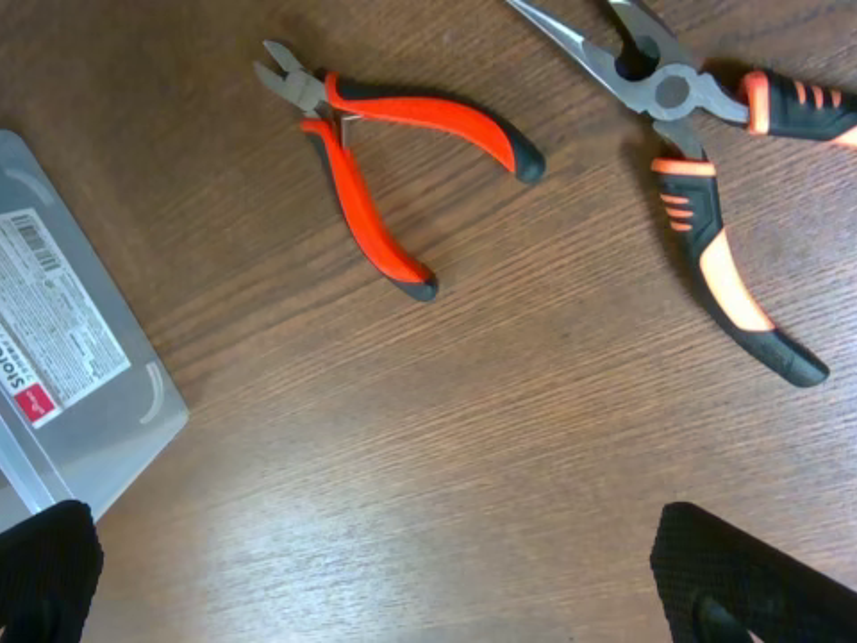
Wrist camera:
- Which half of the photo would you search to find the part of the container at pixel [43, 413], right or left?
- left
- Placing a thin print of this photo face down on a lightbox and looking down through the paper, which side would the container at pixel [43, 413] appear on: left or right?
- right
